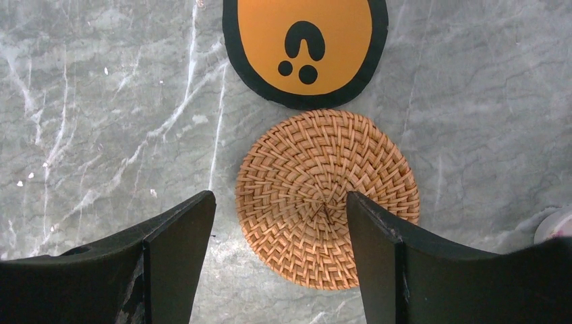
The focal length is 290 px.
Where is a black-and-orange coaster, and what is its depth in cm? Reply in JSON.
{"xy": [305, 40], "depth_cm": 14.9}
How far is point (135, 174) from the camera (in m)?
0.176
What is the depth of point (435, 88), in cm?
14.6
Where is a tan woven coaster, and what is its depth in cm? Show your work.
Pixel: (327, 199)
Endpoints: (262, 260), (383, 132)
Span in pixels = √((383 - 262)² + (260 - 132)²) = 176 px
True span ≈ 9.6 cm
Distance = focal length × true span / span in pixels = 290 × 9.6 / 176 = 15.8 cm
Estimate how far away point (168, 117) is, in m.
0.167
